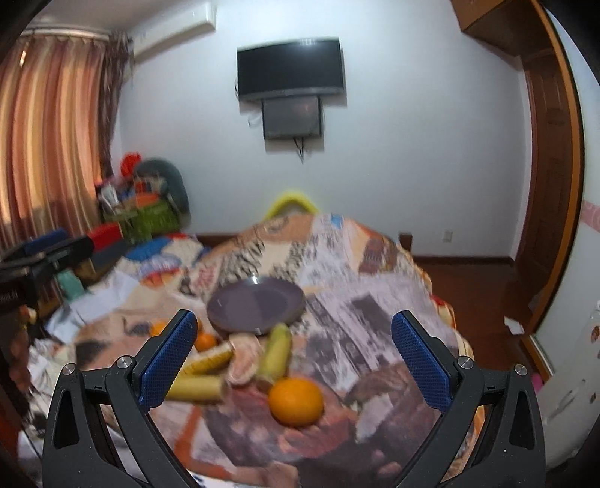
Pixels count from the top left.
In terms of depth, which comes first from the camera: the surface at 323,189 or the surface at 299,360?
The surface at 299,360, it seems.
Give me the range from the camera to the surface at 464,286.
Roughly 4.5 ft from the viewpoint.
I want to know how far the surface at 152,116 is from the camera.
Approximately 4.9 ft.
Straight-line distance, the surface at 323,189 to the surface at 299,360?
My estimate is 4.7 ft.
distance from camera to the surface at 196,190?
The camera is 5.7 ft from the surface at 196,190.
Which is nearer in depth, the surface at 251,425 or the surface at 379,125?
The surface at 251,425 is the nearer one.
